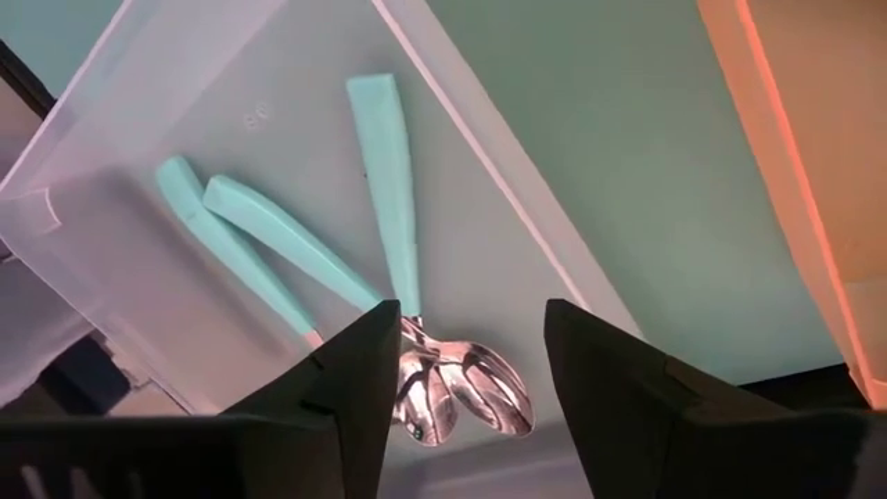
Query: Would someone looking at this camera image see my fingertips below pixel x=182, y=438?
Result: no
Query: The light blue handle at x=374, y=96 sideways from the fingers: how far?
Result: left 3.6 centimeters
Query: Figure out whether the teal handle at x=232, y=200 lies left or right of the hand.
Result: left
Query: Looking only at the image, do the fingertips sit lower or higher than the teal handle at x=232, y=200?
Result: lower
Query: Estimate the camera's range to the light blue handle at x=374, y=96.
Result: 17.2 centimeters
